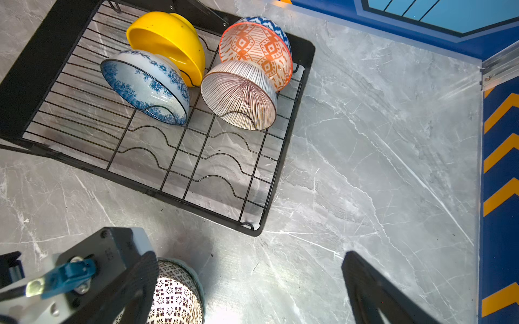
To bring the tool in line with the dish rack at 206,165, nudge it left.
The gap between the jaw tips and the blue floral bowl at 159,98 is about 30.3 centimeters.
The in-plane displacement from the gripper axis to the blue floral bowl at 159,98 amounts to 15.5 centimeters to the left and 3.1 centimeters up.
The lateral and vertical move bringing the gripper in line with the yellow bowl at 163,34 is 11.0 centimeters to the left and 11.3 centimeters up.
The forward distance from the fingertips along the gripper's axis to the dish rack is 21.0 centimeters.
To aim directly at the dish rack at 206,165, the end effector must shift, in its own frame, down.
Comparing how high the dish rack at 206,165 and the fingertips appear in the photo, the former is higher.
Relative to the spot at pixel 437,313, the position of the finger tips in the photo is higher.
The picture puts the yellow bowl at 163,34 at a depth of 22.8 centimeters.
